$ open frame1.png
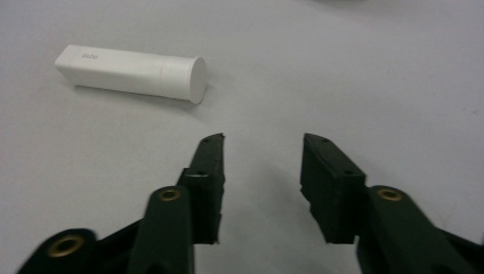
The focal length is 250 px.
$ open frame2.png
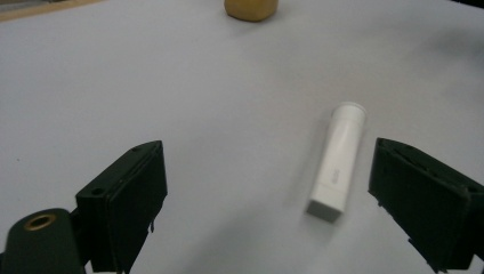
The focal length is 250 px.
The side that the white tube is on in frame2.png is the right.
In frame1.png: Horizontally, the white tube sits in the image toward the left.
